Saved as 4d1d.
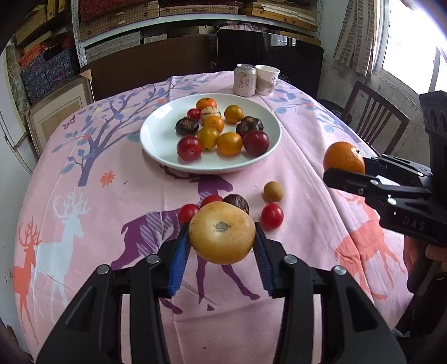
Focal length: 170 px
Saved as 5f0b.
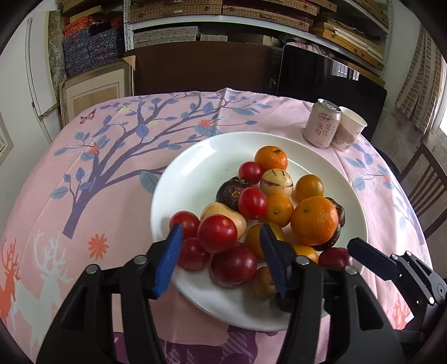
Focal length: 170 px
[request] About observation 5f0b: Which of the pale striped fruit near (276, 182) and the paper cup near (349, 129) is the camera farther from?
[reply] paper cup
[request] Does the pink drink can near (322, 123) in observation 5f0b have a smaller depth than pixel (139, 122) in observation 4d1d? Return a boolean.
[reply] true
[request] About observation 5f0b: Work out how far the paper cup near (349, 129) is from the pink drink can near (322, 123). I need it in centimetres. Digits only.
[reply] 6.7
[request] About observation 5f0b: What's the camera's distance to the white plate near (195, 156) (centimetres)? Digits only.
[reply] 22.0
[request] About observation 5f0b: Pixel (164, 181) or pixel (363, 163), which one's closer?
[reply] pixel (164, 181)
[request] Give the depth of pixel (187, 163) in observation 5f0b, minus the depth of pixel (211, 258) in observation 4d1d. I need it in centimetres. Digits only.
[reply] 11.5
